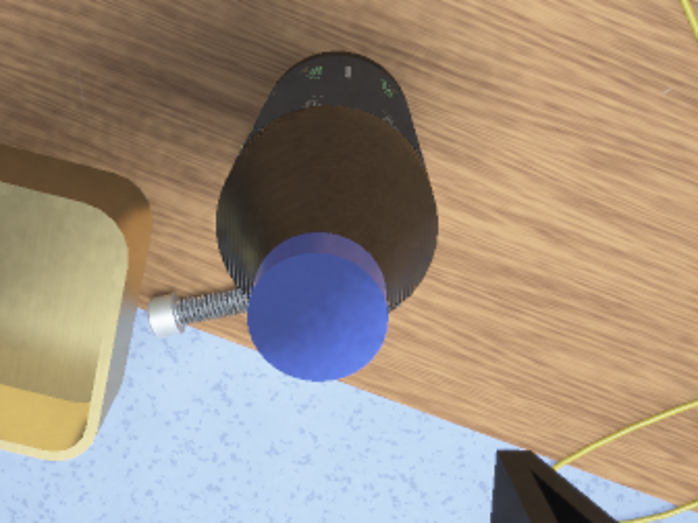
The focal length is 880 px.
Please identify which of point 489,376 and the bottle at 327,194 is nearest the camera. the bottle at 327,194
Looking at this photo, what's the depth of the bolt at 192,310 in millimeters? around 384 mm
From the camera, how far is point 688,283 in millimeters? around 392 mm
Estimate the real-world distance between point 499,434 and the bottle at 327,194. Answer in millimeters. around 245 mm
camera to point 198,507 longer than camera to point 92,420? yes
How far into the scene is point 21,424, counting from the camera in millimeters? around 386 mm
